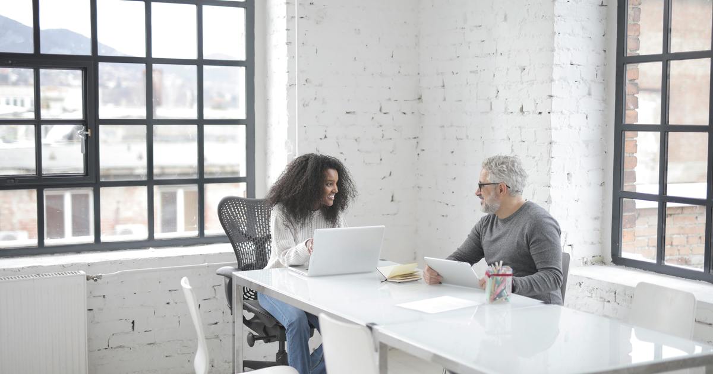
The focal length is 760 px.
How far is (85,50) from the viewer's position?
436 centimetres

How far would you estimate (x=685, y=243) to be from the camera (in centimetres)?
373

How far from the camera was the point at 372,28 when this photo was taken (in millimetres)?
4758

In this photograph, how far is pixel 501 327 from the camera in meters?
2.52

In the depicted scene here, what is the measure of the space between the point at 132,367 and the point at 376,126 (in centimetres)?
204

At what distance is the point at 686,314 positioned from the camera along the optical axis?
8.92 ft

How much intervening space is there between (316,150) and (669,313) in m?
2.39

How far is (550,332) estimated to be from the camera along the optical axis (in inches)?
97.7

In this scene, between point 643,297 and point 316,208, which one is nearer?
point 643,297

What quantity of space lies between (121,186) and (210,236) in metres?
0.62

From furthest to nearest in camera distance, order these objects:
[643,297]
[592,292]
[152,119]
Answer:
[152,119], [592,292], [643,297]

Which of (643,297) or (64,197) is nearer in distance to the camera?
(643,297)

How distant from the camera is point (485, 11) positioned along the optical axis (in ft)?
14.4

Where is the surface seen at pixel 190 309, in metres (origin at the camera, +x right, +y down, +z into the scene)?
(-0.64, 0.47, 2.95)

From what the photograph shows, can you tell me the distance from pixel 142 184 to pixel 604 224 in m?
2.65

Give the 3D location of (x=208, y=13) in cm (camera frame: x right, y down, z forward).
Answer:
(-90, -106, 466)

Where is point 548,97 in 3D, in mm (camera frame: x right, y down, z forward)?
(1003, -468, 3998)

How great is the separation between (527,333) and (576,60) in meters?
2.03

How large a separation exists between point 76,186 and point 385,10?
2139 mm

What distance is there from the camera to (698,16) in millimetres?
3621

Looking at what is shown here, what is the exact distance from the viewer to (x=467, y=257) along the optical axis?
3658 mm

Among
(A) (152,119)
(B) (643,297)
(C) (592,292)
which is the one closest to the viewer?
(B) (643,297)

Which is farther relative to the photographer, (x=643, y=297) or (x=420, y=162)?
(x=420, y=162)
